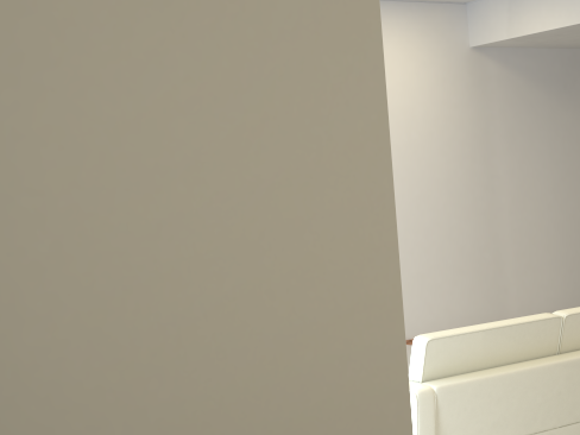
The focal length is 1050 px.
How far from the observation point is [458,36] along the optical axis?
10036 mm

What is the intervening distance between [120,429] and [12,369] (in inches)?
8.6

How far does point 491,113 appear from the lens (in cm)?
1025

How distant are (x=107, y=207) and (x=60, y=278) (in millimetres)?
144

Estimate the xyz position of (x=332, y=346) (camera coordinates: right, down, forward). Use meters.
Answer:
(0.08, 0.24, 2.03)

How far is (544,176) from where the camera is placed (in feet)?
34.9

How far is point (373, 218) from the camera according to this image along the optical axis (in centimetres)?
209

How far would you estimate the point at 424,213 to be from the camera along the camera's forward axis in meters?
9.77

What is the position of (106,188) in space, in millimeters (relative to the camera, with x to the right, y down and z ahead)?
(-312, -50, 1777)

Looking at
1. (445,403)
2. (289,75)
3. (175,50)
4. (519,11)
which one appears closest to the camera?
(175,50)

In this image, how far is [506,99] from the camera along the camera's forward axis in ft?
34.0

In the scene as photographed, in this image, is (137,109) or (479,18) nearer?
(137,109)

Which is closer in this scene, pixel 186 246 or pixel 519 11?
pixel 186 246

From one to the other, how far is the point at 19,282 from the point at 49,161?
0.66 feet

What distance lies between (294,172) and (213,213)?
0.19m

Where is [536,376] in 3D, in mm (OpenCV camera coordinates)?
(1023, 654, 4475)

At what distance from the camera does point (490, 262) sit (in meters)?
10.2

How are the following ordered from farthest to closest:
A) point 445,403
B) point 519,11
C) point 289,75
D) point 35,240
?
point 519,11
point 445,403
point 289,75
point 35,240

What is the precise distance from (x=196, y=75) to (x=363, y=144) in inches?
15.3

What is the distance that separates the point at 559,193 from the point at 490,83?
1390 millimetres

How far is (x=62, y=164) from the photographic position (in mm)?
1733

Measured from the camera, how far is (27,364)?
1.70 m
